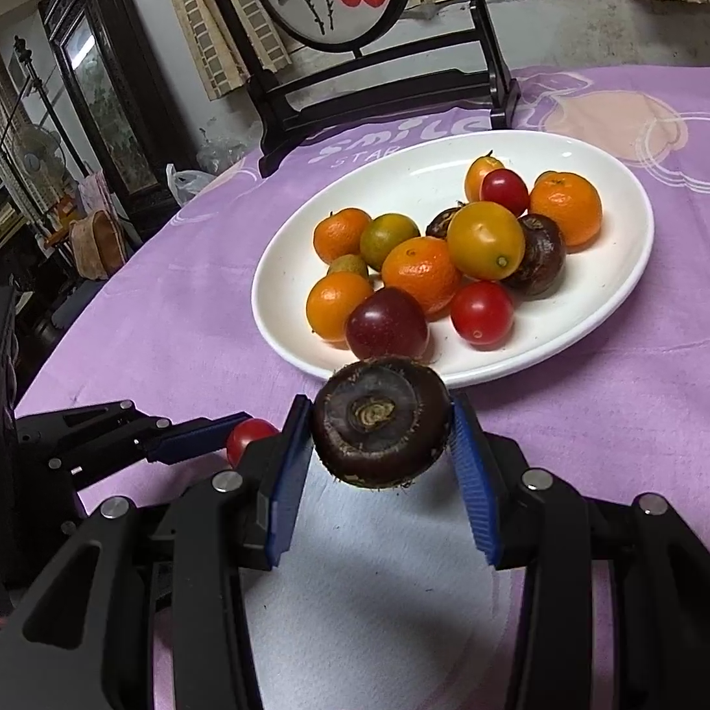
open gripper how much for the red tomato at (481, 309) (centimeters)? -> 2.9
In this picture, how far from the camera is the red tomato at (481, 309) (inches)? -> 6.9
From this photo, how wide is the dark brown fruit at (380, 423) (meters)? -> 0.040
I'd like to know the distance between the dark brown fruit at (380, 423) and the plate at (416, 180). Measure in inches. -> 10.5
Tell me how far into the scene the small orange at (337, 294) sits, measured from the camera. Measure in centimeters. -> 20.6
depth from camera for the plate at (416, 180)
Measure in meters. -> 0.332
